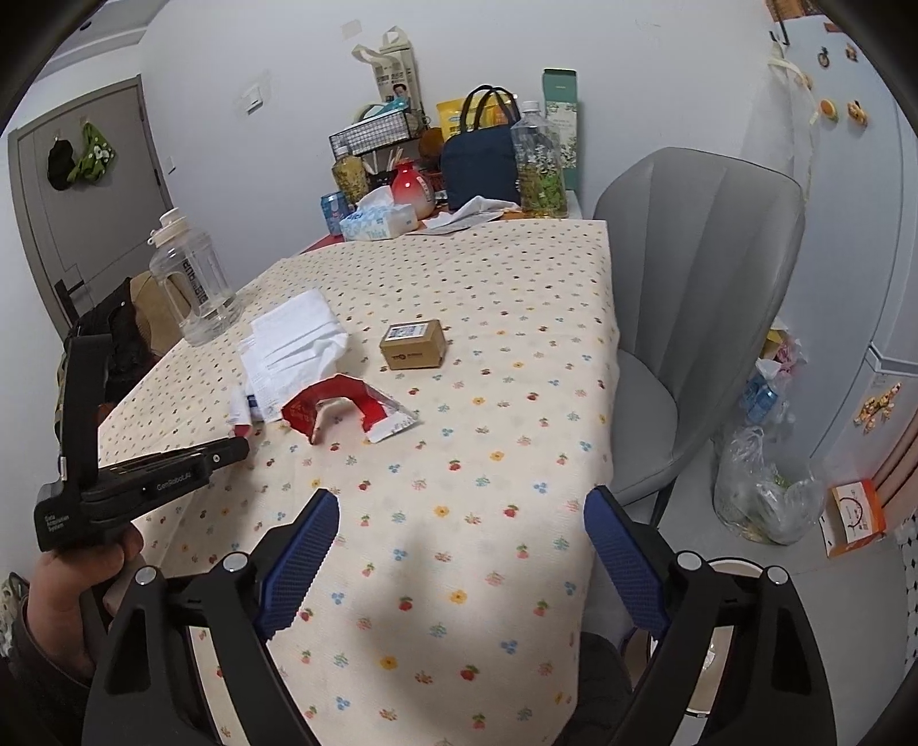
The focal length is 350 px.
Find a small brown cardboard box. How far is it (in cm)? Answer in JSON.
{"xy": [419, 343], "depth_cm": 27.4}
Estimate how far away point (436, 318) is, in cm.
35.3
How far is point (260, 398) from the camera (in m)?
0.251
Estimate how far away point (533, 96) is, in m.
0.704
